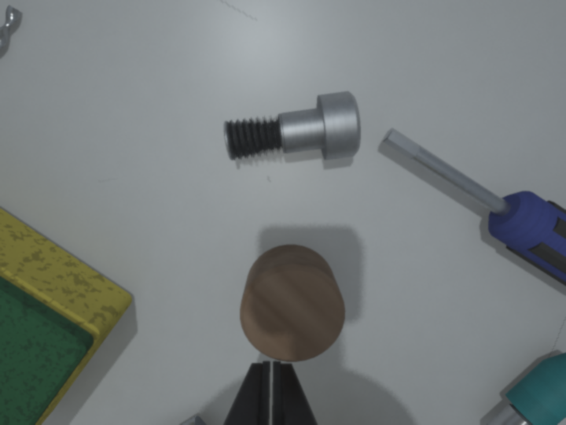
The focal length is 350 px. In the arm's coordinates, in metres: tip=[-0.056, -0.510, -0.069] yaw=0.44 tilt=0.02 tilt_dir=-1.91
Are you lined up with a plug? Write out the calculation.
Plug: pixel (537, 396)
Spot straight below the gripper: (273, 337)
Offset right in the picture ≈ 0.090 m
Offset up in the picture ≈ -0.014 m
Picture right, in the arm's axes = (cos(yaw), sin(yaw)) = (cos(0.44), sin(0.44)) = (0.905, 0.426)
Picture up, in the arm's axes = (-sin(yaw), cos(yaw)) = (-0.426, 0.905)
Move = offset right · picture right + offset up · picture up = 0.090 · (0.905, 0.426) + (-0.014) · (-0.426, 0.905) = (0.087, 0.026) m
New position = tip + move = (-0.056, -0.510) + (0.087, 0.026) = (0.031, -0.484) m
Distance to move = √(0.087² + 0.026²) = 0.091 m
Lined up (within 0.02 m)? 0.091 ≥ 0.02, so no
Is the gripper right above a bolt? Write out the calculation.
Bolt: pixel (300, 130)
Spot straight below the gripper: (273, 337)
Offset right in the picture ≈ 0.006 m
Offset up in the picture ≈ 0.072 m
Picture right, in the arm's axes = (cos(yaw), sin(yaw)) = (cos(0.44), sin(0.44)) = (0.905, 0.426)
Picture up, in the arm's axes = (-sin(yaw), cos(yaw)) = (-0.426, 0.905)
Move = offset right · picture right + offset up · picture up = 0.006 · (0.905, 0.426) + 0.072 · (-0.426, 0.905) = (-0.025, 0.068) m
New position = tip + move = (-0.056, -0.510) + (-0.025, 0.068) = (-0.081, -0.442) m
Distance to move = √((-0.025)² + 0.068²) = 0.072 m
Lined up (within 0.02 m)? 0.072 ≥ 0.02, so no
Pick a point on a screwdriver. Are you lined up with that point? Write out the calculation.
Screwdriver: pixel (510, 216)
Spot straight below the gripper: (273, 337)
Offset right in the picture ≈ 0.070 m
Offset up in the picture ≈ 0.049 m
Picture right, in the arm's axes = (cos(yaw), sin(yaw)) = (cos(0.44), sin(0.44)) = (0.905, 0.426)
Picture up, in the arm's axes = (-sin(yaw), cos(yaw)) = (-0.426, 0.905)
Move = offset right · picture right + offset up · picture up = 0.070 · (0.905, 0.426) + 0.049 · (-0.426, 0.905) = (0.042, 0.074) m
New position = tip + move = (-0.056, -0.510) + (0.042, 0.074) = (-0.014, -0.436) m
Distance to move = √(0.042² + 0.074²) = 0.085 m
Lined up (within 0.02 m)? 0.085 ≥ 0.02, so no
